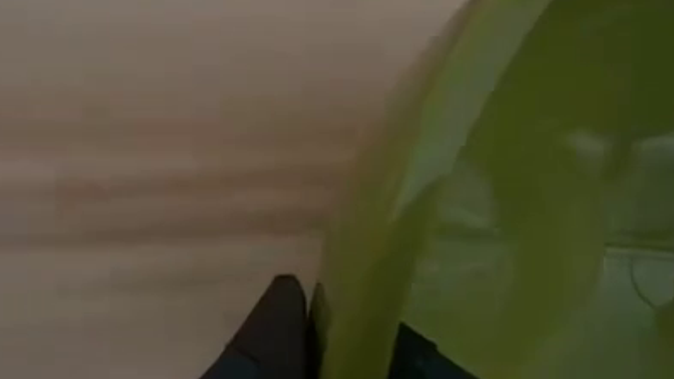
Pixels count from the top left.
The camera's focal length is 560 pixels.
### Is the point at (35, 215) or is the point at (352, 38) the farther one from the camera? Answer in a sentence.
Of the point at (35, 215) and the point at (352, 38), the one farther from the camera is the point at (352, 38).

### How far away does the point at (631, 264) sit from the point where this was shot? Answer in a sentence.
The z-distance from the camera to the point at (631, 264) is 159 millimetres.

### How far is the point at (12, 222) from where the picture was taken? Answer in a sentence.
The point at (12, 222) lies at roughly 144 millimetres from the camera.

### is the point at (110, 28) closer than 200 millimetres to the camera
Answer yes or no.
Yes

### Depth estimate for the point at (661, 102), please. Answer in a sentence.
The depth at the point at (661, 102) is 149 millimetres.

### From the camera, how far is the point at (577, 242)? Answer in a sentence.
In camera coordinates, the point at (577, 242) has a depth of 153 millimetres.

